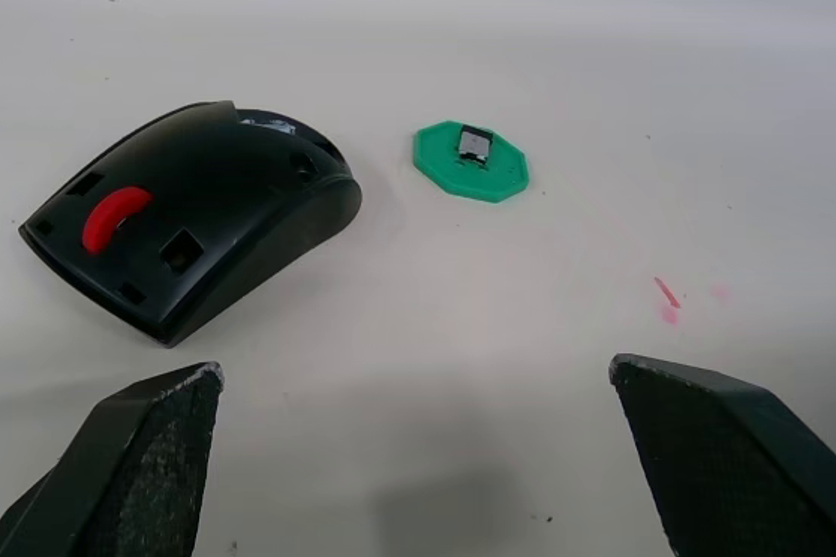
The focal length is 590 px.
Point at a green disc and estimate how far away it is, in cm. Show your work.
Location: (498, 178)
Edges: (413, 145), (528, 180)
Size in pixels = √((528 - 413)² + (180 - 145)²) = 120 px
Actual size ≈ 4.6 cm
Depth = focal length × actual size / size in pixels = 590 × 4.6 / 120 = 22.6 cm
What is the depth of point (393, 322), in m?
0.173
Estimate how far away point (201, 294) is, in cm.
14.9
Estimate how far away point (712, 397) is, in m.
0.075
